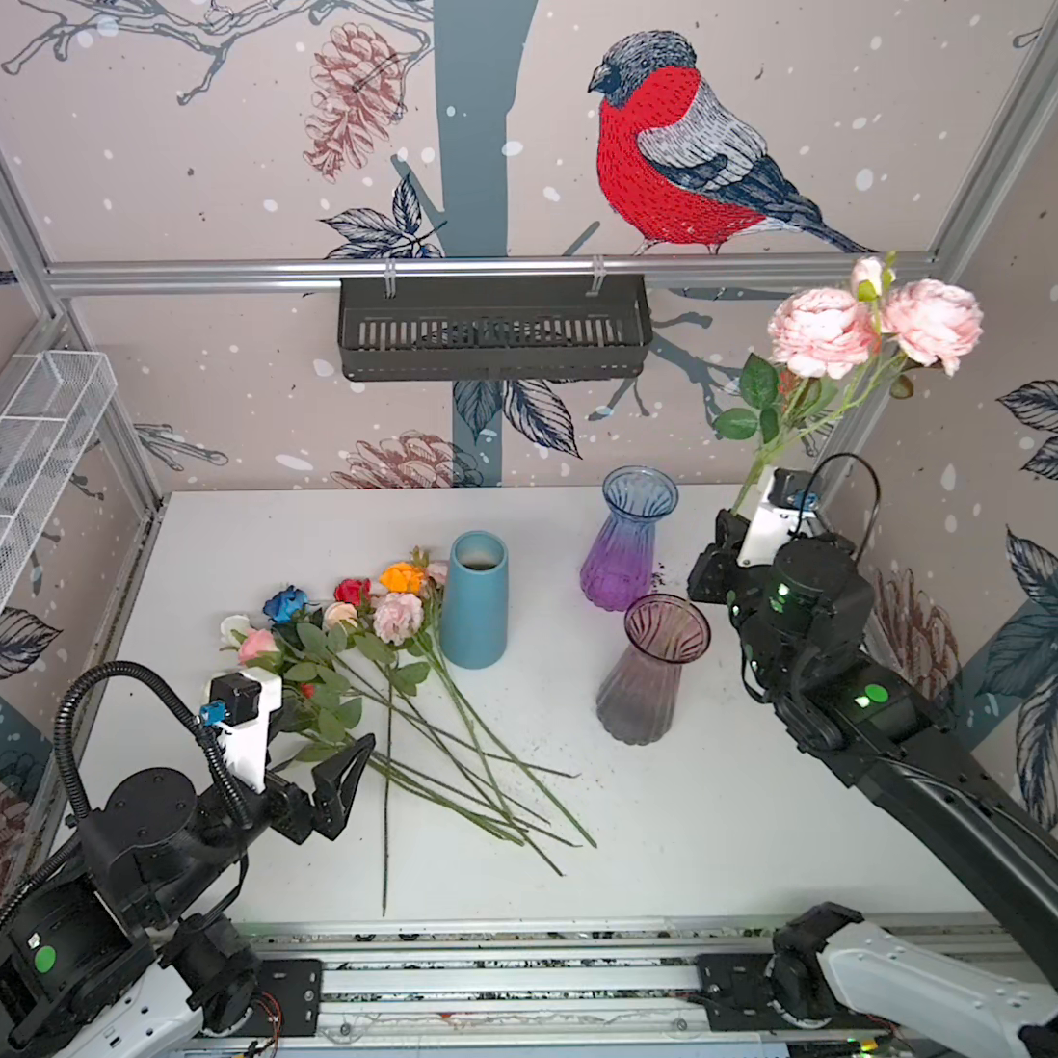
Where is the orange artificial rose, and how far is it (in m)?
(406, 577), 1.071 m
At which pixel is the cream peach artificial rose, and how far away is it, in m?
(337, 612), 1.036 m
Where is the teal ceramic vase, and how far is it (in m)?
(477, 587), 0.885 m
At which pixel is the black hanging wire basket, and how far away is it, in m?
(574, 327), 1.104 m
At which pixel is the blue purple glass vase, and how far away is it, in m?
(635, 496), 0.990 m
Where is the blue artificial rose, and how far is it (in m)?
(285, 604), 1.025 m
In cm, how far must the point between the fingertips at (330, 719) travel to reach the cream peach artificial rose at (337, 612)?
39.7
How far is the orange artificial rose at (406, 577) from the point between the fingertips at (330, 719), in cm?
44.1
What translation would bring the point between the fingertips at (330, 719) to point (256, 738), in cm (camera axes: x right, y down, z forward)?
-4.0, -1.0, -10.4
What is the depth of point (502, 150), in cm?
88.7
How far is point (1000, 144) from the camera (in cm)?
83.5
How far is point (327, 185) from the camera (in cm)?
90.6
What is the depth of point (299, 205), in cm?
92.5
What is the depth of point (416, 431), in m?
1.213
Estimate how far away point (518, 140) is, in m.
0.875
